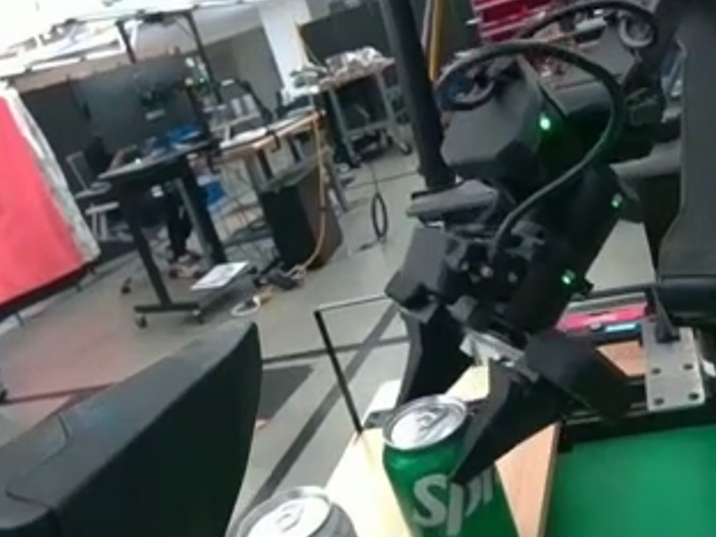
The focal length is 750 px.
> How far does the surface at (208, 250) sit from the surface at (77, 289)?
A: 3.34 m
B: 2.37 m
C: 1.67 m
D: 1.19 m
C
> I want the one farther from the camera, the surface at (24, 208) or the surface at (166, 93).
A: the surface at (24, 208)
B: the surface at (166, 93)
A
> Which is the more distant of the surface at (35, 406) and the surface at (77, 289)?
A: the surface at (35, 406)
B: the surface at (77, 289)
B
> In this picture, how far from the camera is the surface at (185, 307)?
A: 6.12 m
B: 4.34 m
B
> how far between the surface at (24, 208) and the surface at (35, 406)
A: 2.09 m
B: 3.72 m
A
